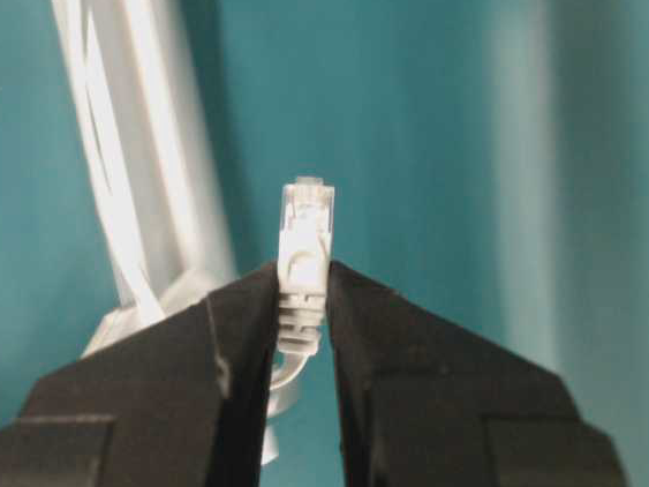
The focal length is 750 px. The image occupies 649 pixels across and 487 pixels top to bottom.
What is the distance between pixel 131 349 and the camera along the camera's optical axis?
9.1 cm

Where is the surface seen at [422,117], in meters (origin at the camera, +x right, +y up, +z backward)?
(0.039, 0.051, -0.303)

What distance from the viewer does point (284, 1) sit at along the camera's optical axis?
277 mm

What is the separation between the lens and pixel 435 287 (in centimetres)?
30.3

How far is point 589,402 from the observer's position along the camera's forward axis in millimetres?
339

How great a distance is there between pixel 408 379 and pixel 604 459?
0.074 ft

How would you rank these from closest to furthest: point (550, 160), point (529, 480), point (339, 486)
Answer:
point (529, 480), point (339, 486), point (550, 160)

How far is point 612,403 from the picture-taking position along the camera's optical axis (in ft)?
1.13

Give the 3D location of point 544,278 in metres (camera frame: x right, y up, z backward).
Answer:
(0.096, -0.015, -0.330)

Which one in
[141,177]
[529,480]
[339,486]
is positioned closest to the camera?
[529,480]

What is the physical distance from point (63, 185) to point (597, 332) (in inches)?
9.44

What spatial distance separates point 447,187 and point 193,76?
113mm

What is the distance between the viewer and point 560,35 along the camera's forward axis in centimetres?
33.8

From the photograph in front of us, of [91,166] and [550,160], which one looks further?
[550,160]

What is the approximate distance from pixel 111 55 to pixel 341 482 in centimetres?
17.2

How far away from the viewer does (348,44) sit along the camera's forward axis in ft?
0.95

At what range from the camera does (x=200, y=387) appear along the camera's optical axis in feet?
0.26

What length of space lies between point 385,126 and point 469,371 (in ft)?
0.71

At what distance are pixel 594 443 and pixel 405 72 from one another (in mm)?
243

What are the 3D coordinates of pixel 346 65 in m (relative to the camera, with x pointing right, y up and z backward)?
(0.008, 0.068, -0.288)

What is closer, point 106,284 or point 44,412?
point 44,412

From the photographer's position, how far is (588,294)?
0.34 m

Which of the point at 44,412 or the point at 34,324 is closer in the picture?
the point at 44,412
